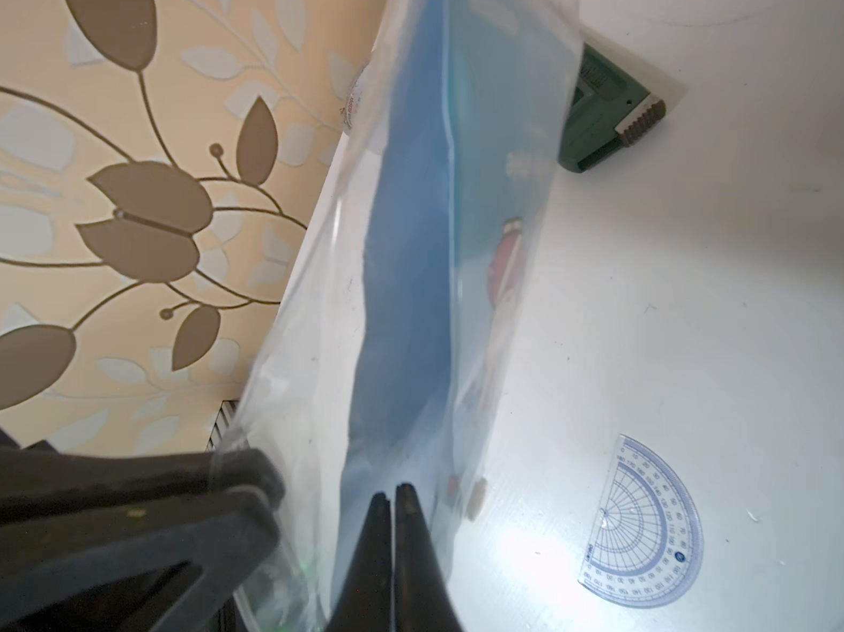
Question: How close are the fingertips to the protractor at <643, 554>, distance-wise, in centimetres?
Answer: 19.6 cm

